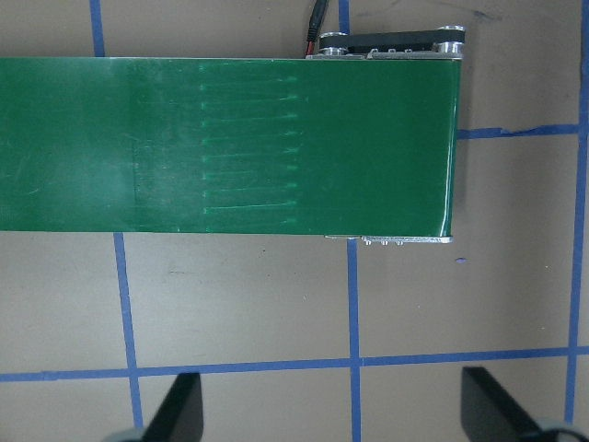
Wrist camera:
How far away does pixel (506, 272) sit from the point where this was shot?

approx. 44.4 cm

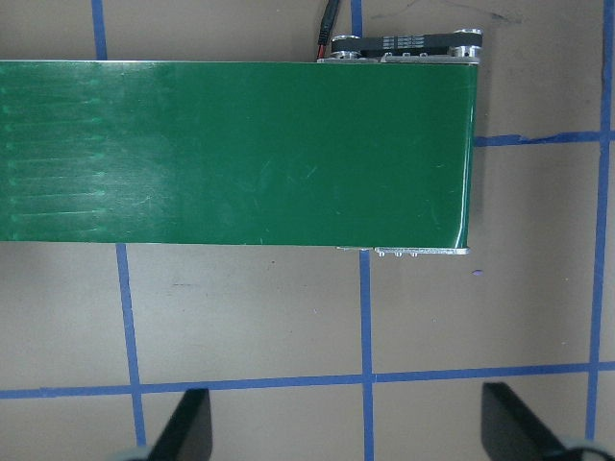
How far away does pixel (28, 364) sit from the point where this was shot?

approx. 45.7 cm

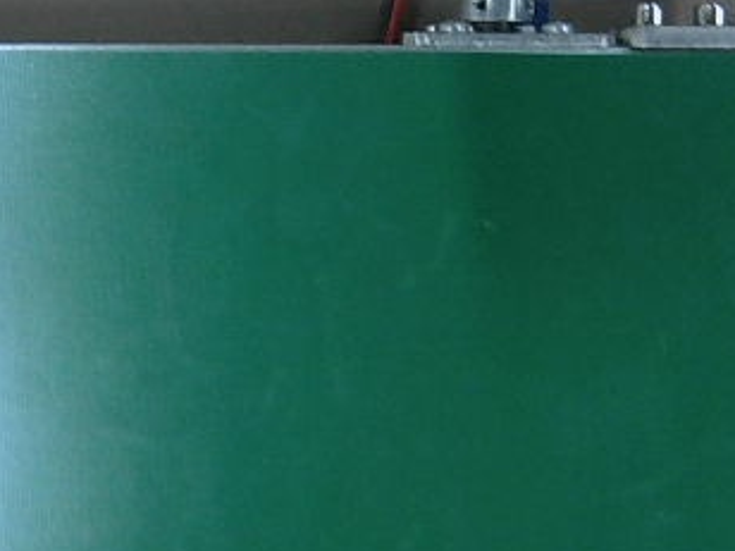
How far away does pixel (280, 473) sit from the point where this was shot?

approx. 27.3 cm

